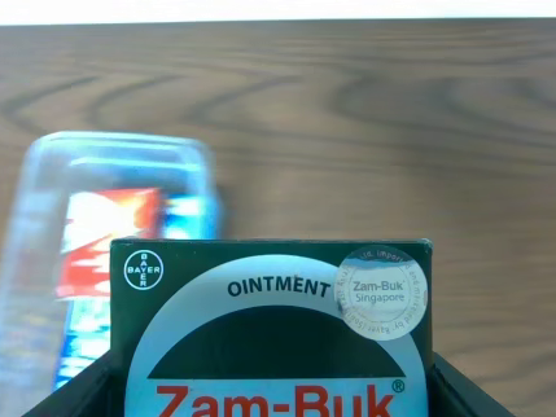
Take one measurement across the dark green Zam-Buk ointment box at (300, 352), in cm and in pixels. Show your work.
True span ≈ 5.8 cm
Endpoints: (115, 352), (432, 352)
Apparent span = 432 - 115 = 317 px
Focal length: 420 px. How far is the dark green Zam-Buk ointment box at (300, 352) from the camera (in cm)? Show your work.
Distance = focal length × true span / apparent span = 420 × 5.8 / 317 = 7.7 cm
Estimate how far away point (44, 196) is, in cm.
31.1
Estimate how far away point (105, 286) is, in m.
0.31
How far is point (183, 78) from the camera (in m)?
0.41
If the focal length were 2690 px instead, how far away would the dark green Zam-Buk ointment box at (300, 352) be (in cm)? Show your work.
Distance = focal length × true span / apparent span = 2690 × 5.8 / 317 = 49.2 cm
